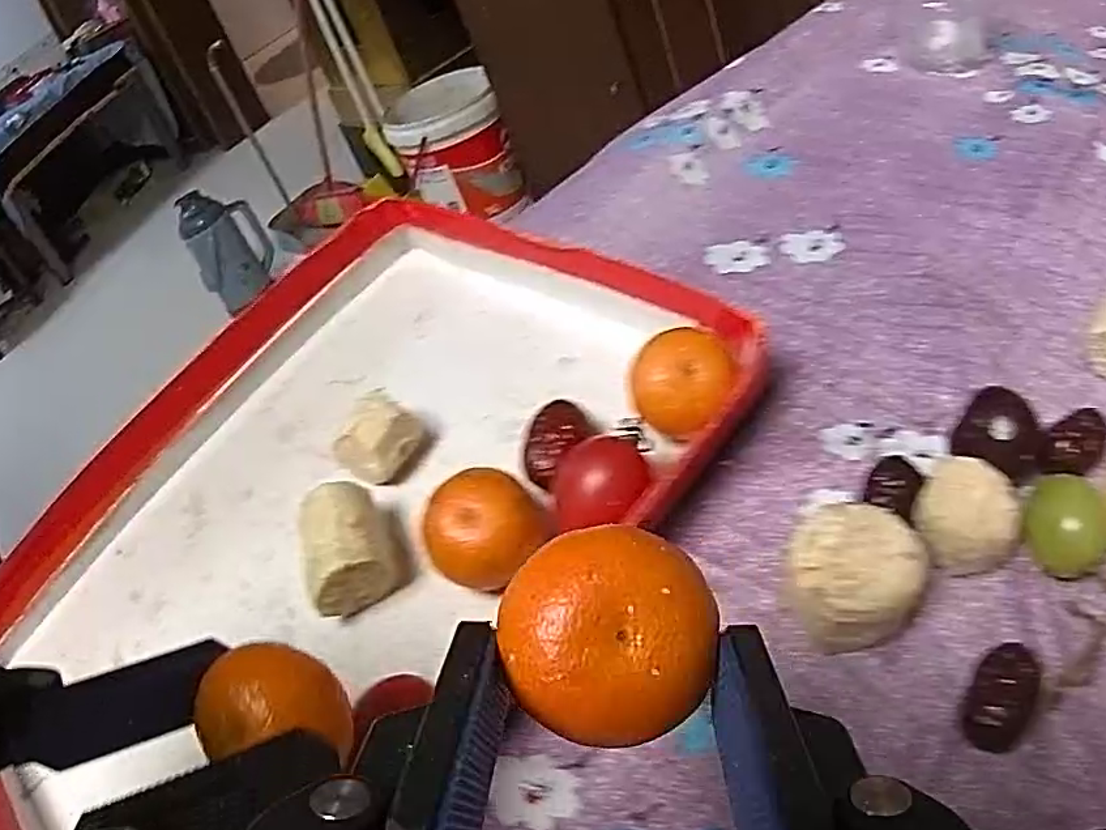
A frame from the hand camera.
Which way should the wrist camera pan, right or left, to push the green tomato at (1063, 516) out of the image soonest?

Left.

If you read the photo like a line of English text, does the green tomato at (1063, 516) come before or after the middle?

After.

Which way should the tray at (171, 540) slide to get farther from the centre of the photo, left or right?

Left.

